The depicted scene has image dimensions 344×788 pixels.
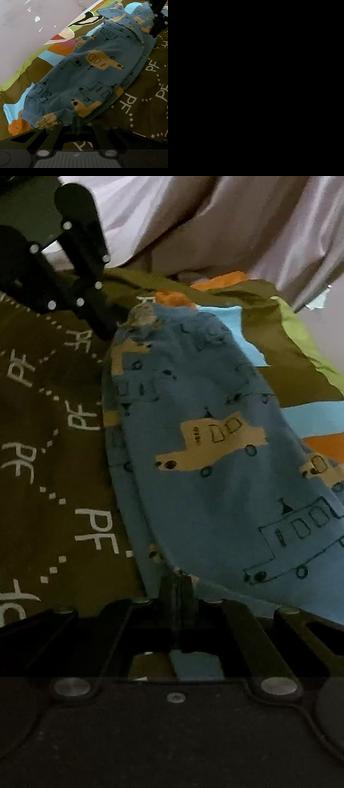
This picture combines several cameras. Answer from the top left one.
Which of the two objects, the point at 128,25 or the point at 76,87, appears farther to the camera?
the point at 128,25

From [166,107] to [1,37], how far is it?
0.50 metres

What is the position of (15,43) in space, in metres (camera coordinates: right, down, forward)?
(-0.258, -0.160, 0.364)

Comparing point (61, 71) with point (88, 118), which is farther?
point (61, 71)

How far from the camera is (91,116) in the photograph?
0.598ft

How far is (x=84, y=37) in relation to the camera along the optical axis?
0.30 meters

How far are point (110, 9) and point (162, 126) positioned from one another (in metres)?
0.49

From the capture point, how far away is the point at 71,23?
46.7cm

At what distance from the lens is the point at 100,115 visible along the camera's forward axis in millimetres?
184

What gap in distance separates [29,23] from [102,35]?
31.1 centimetres

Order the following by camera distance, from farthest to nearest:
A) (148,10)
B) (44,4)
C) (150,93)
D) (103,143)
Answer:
(44,4), (148,10), (150,93), (103,143)

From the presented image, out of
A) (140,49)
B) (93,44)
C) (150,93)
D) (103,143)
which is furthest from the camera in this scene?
(93,44)

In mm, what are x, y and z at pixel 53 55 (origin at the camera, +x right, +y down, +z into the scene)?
(-92, -89, 338)

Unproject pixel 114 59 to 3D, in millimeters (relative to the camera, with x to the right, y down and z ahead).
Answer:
(64, -52, 232)

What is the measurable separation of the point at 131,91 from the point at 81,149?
0.411ft

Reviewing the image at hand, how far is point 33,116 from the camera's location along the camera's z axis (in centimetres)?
19.0

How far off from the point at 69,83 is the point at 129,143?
175 mm

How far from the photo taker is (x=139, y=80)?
197mm

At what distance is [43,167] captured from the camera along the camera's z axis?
0.04 metres

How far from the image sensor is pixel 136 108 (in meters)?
0.17

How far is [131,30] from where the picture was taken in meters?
0.26

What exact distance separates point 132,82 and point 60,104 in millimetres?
135

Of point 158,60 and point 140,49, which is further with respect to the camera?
point 140,49
